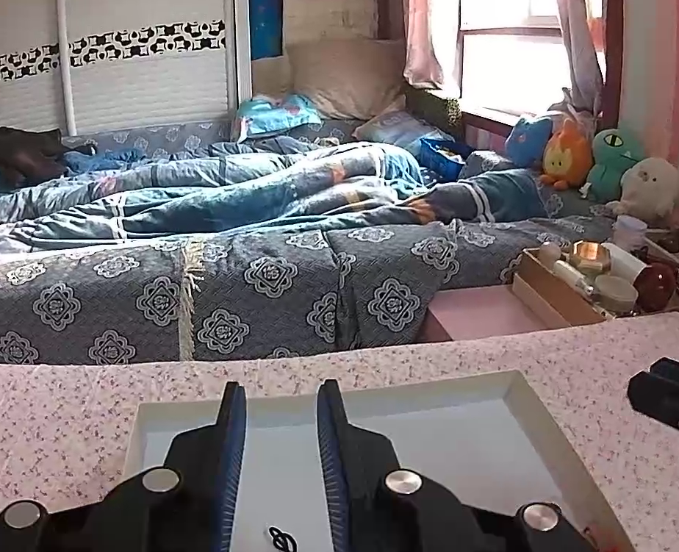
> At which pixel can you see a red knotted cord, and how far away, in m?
No red knotted cord visible.
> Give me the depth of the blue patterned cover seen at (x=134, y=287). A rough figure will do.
0.6 metres.
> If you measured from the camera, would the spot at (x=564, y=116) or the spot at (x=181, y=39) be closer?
The spot at (x=564, y=116).
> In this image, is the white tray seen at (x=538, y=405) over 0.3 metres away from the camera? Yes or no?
Yes.
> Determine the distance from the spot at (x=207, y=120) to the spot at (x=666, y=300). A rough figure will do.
2.4 metres.
